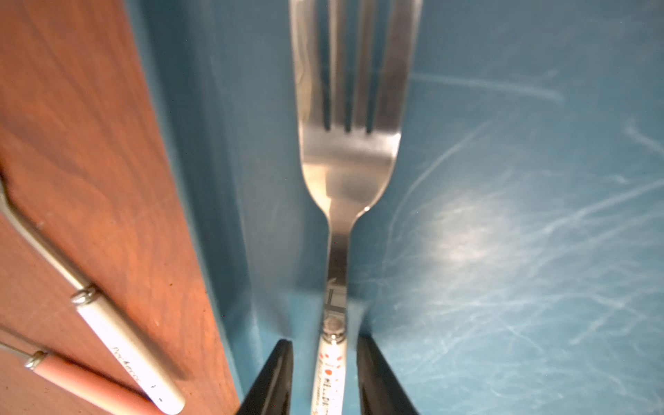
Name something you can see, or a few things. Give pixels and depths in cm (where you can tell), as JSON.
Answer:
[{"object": "blue tray", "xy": [503, 251], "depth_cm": 6.4}, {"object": "fork", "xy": [346, 161]}]

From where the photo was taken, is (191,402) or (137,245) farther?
(191,402)

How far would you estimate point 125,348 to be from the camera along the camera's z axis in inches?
4.40

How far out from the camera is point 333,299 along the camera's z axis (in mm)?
78

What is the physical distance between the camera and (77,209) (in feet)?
0.27

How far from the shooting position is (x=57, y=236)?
90mm

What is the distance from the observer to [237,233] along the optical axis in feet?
0.25

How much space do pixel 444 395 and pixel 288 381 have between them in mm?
73

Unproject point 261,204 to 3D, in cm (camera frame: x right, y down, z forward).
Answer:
(-2.0, -0.1, 6.9)

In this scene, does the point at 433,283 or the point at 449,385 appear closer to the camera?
the point at 433,283

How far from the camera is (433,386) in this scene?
0.10m

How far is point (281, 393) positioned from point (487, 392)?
3.47 inches

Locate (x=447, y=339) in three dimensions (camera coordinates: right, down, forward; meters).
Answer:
(0.043, 0.044, 0.084)

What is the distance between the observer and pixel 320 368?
0.09 meters

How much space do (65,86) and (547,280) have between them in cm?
14.2

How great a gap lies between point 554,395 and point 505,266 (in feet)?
0.24

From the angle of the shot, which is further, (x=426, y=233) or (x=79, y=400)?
(x=79, y=400)

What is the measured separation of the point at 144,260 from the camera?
91mm
